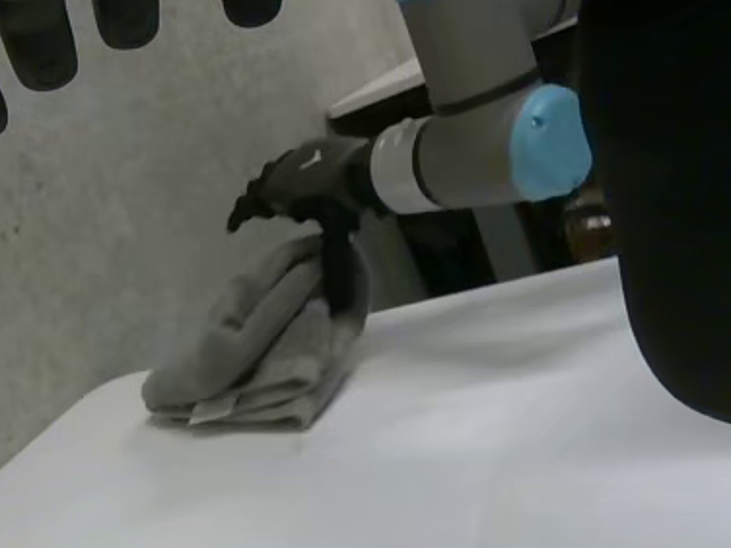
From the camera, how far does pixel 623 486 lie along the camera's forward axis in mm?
389

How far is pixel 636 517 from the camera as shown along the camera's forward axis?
1.196ft

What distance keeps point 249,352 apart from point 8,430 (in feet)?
1.14

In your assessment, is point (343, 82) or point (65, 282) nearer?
point (65, 282)

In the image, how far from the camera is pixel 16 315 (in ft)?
2.69

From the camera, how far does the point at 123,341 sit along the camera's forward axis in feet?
3.17

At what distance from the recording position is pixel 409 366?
610mm

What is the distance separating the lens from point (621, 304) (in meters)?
0.59

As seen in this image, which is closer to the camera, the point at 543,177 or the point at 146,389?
the point at 543,177

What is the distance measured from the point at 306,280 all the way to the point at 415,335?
0.11 metres

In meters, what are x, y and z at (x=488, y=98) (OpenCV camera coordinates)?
(0.078, -0.113, 0.509)

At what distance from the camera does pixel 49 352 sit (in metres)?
0.85

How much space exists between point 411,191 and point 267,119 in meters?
0.98

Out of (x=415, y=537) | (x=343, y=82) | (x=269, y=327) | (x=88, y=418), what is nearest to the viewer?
(x=415, y=537)

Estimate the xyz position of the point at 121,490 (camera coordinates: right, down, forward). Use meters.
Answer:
(-0.195, 0.174, 0.585)

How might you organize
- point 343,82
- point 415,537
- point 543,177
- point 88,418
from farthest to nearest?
point 343,82 → point 88,418 → point 543,177 → point 415,537

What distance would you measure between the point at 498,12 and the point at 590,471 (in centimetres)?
28.4

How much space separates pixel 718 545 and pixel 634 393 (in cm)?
14.0

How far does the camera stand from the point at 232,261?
125.6cm

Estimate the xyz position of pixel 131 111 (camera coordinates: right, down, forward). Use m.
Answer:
(-0.346, -0.240, 1.103)

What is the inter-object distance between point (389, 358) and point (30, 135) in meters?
0.56

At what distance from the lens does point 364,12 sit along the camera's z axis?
85.52 inches

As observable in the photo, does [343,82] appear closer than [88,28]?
No
